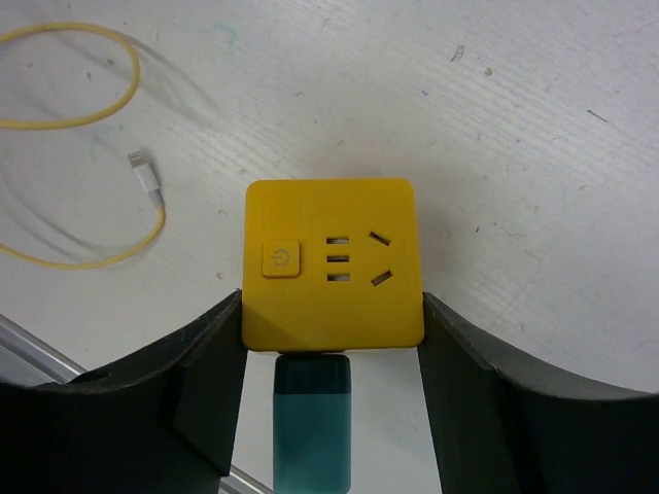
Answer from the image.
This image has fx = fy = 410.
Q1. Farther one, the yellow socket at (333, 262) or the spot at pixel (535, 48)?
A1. spot at pixel (535, 48)

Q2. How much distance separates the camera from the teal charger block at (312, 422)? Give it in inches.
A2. 5.3

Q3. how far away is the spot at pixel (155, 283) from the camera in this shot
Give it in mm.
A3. 234

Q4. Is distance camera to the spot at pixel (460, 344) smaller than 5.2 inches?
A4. Yes

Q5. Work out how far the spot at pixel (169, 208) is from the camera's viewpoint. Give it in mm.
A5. 219

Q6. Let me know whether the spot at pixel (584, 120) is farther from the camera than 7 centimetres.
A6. Yes

